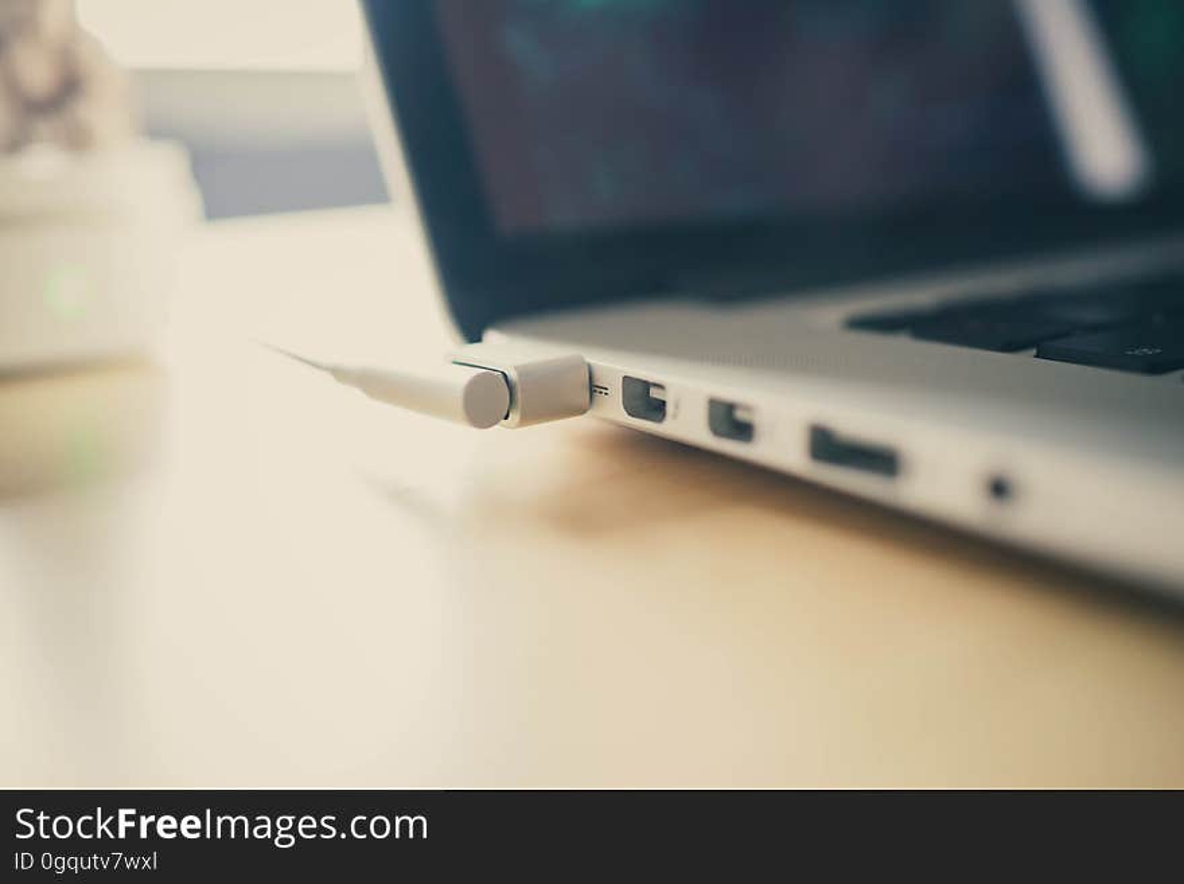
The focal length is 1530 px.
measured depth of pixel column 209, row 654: 187 mm
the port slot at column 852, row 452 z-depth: 198 mm
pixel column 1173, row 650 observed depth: 180 mm
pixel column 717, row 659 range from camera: 182 mm
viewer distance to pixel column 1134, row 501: 168 mm
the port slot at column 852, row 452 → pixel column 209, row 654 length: 85 mm
